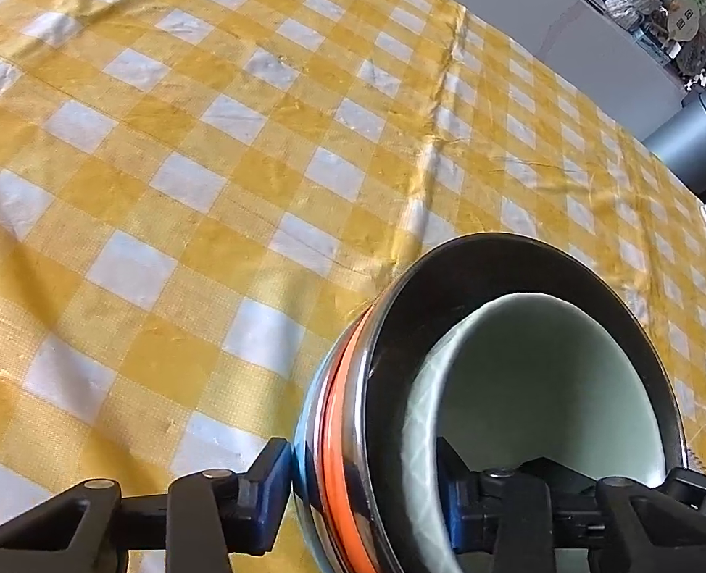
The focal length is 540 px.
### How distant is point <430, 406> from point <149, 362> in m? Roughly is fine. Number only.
0.12

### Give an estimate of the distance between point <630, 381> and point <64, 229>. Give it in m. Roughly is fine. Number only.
0.21

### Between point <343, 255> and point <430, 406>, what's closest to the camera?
point <430, 406>

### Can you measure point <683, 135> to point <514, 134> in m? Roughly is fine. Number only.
1.27

